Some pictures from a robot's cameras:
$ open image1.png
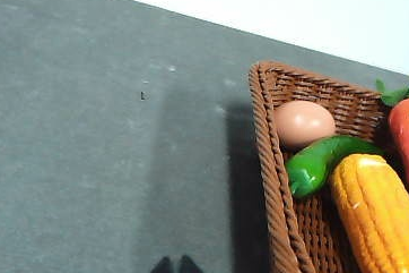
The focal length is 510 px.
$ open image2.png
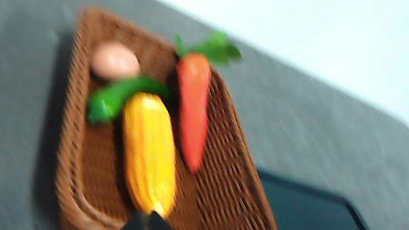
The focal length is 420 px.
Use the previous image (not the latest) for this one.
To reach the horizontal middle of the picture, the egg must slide left.
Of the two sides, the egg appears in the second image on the left.
